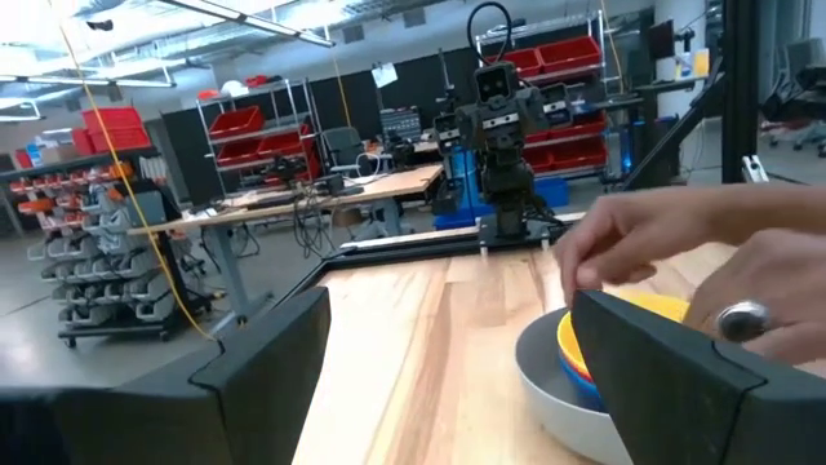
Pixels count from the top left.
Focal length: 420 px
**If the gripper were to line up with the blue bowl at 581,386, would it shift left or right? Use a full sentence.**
The lateral correction needed for the blue bowl at 581,386 is to the right.

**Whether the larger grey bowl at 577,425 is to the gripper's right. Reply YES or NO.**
YES

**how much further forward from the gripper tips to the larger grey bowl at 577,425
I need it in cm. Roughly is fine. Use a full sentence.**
Projected onto the approach axis, the distance from the fingertips to the larger grey bowl at 577,425 comes to 13 centimeters.

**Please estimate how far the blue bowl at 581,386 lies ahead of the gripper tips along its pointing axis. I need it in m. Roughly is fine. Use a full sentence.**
Along the tool axis, the blue bowl at 581,386 sits beyond the tool tip by 0.16 meters.

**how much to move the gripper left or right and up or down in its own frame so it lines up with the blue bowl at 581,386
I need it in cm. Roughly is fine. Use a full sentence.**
To line the gripper up with the blue bowl at 581,386 in its own frame, it should move 12 centimeters to the right and 16 centimeters down.

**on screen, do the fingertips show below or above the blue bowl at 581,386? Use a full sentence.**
The fingertips appear above the blue bowl at 581,386 in the image.

